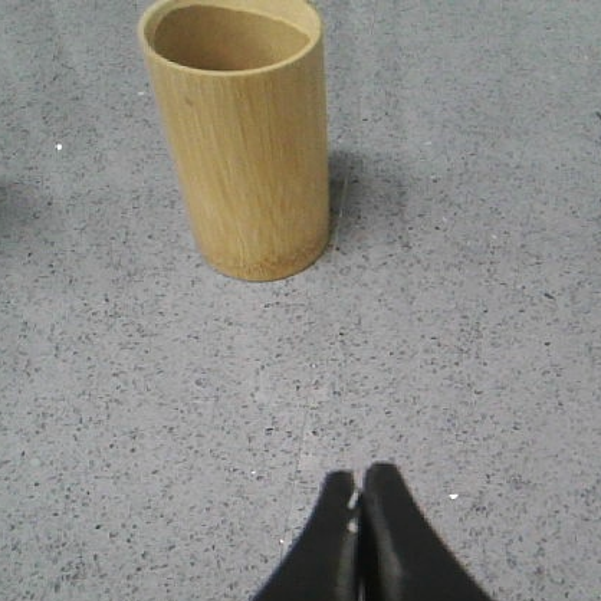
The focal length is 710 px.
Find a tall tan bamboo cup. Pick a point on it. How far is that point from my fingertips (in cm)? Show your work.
Where the fingertips would meet: at (375, 522), depth ≈ 11.7 cm
Tall tan bamboo cup: at (249, 46), depth ≈ 35.5 cm
Ahead = object depth - fingertip depth = 35.5 - 11.7 = 23.8 cm
Right of the fingertips ≈ -5.7 cm
Down from the fingertips ≈ -17.2 cm
Total distance = √(ahead² + right² + down²) = √(23.8² + (-5.7)² + (-17.2)²) = 29.9 cm
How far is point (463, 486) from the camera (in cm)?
32.1
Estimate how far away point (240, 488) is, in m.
0.319
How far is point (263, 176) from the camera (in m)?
0.336
